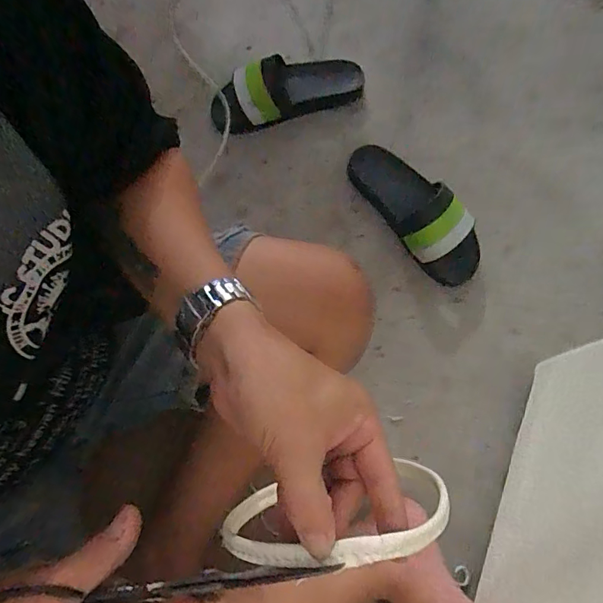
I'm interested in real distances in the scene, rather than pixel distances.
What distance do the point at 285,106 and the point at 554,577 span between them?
0.723 m

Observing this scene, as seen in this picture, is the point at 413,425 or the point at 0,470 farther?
the point at 413,425

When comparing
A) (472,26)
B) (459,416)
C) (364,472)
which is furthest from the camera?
(472,26)

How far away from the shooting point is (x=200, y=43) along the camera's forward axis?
2.978ft

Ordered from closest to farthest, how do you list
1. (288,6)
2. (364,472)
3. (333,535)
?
(333,535)
(364,472)
(288,6)

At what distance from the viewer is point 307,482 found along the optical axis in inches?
9.87

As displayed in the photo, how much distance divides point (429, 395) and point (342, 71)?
540 mm

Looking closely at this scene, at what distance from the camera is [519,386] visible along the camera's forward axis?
2.054 ft

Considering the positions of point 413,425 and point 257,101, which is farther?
point 257,101

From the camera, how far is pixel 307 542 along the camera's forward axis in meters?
0.252

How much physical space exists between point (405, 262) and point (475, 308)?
121 millimetres

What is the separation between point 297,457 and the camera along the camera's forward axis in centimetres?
25.0

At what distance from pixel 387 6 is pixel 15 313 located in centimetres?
102.1

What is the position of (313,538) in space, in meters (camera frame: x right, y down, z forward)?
(0.006, 0.129, 0.250)

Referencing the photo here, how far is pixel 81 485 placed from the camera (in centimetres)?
49.4

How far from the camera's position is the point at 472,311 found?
672 millimetres

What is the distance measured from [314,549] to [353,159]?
1.941ft

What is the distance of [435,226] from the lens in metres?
0.665

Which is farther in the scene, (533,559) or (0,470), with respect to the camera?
(533,559)

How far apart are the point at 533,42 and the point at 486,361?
666 millimetres

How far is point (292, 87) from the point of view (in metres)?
0.755

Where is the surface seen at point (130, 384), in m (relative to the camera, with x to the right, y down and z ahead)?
(-0.190, 0.093, 0.511)

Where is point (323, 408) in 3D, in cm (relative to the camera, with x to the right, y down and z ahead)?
(1.3, 6.1, 25.9)
